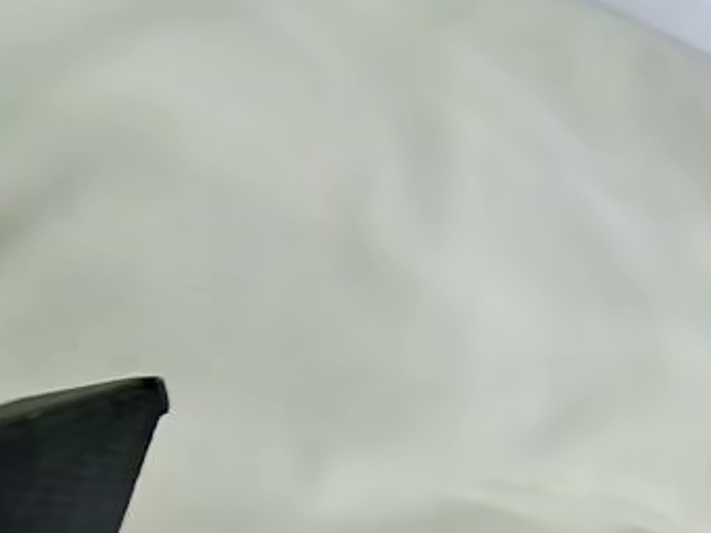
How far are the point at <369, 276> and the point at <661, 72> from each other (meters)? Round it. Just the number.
0.16
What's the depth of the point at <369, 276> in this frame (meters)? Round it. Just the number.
0.18
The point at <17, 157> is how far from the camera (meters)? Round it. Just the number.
0.16
